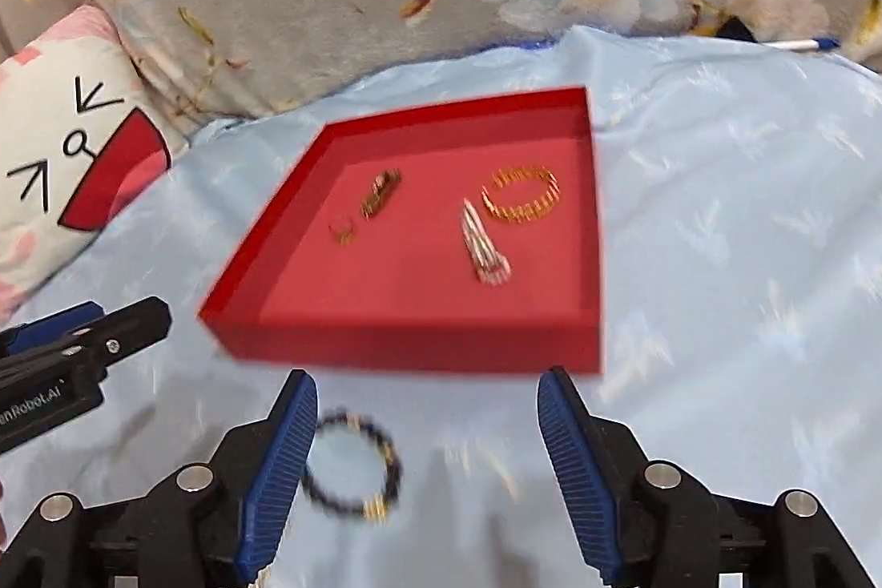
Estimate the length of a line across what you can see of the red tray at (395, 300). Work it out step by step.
True span ≈ 25.0 cm
Opposite edges: (250, 230), (598, 230)
Apparent span = 598 - 250 = 348 px
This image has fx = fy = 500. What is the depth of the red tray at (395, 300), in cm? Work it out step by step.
Distance = focal length × true span / apparent span = 500 × 25.0 / 348 = 35.9 cm
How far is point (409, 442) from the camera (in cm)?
24.4
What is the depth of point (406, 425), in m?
0.252
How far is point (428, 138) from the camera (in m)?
0.438
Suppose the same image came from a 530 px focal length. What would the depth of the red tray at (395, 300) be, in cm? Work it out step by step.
Distance = focal length × true span / apparent span = 530 × 25.0 / 348 = 38.1 cm
